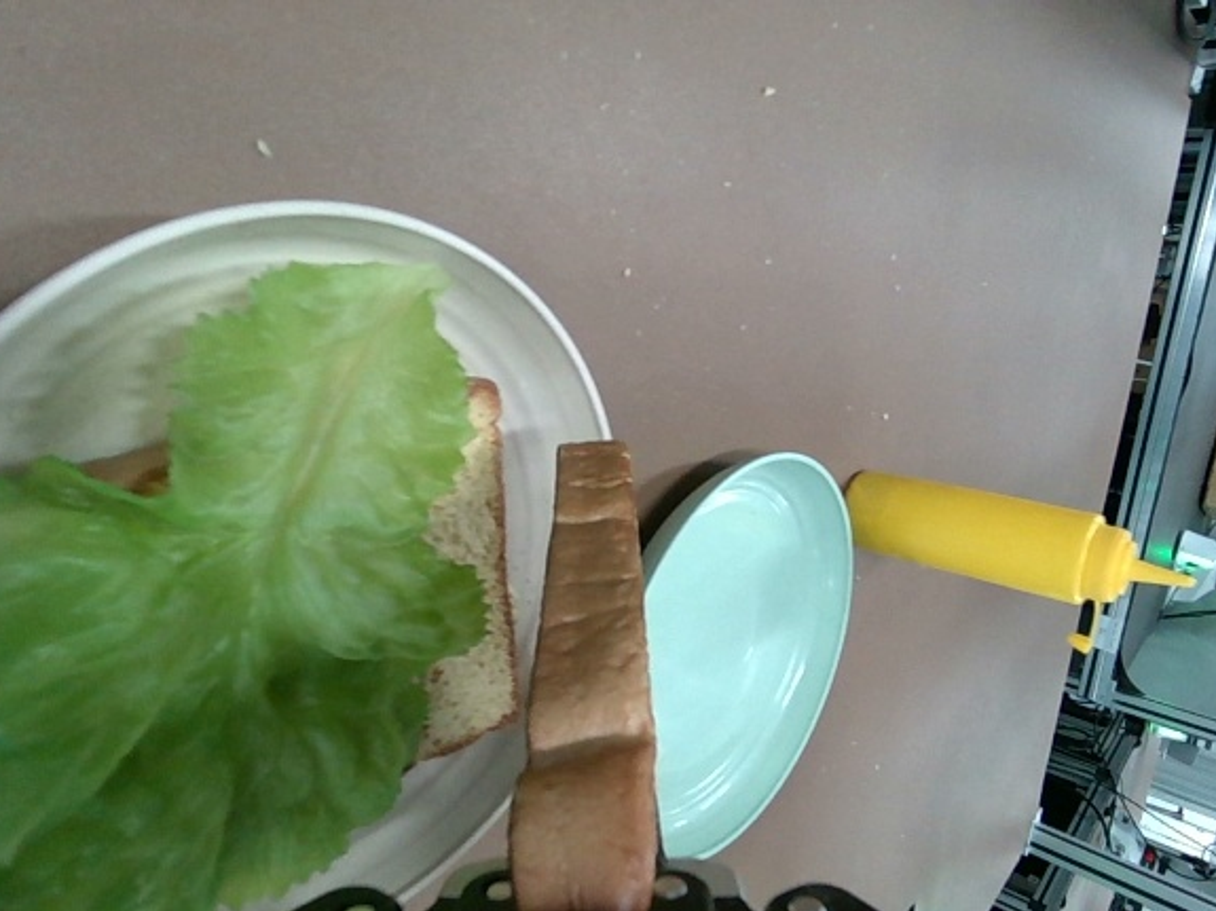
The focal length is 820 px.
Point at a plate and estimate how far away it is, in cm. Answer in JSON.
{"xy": [500, 320], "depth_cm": 23.9}
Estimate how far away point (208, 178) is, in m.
0.187
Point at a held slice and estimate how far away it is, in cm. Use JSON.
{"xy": [593, 677], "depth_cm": 13.1}
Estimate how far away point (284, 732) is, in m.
0.192
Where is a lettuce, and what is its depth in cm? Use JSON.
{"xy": [225, 614], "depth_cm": 17.9}
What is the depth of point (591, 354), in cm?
29.8
